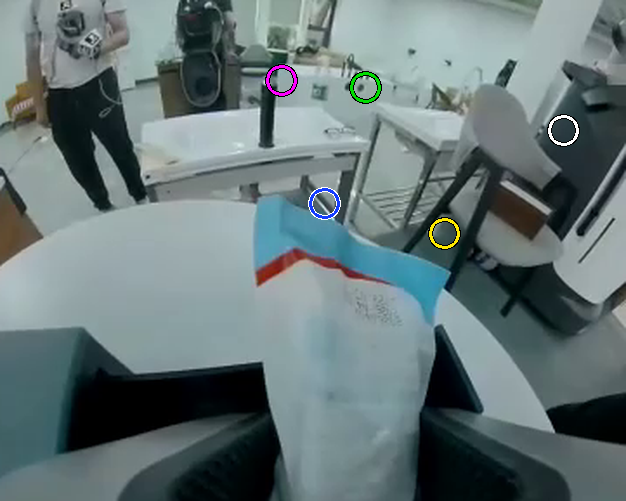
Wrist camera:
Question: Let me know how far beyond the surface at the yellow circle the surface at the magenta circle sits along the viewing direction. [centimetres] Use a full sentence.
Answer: Compared with the surface at the yellow circle, the surface at the magenta circle is farther from the lens by 188 cm.

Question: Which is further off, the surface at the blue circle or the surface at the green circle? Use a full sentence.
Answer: Measured from the camera, the farther of the surface at the blue circle and the surface at the green circle is the surface at the green circle.

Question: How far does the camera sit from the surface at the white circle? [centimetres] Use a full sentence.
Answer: Relative to the camera, the surface at the white circle sits at a depth of 79 cm.

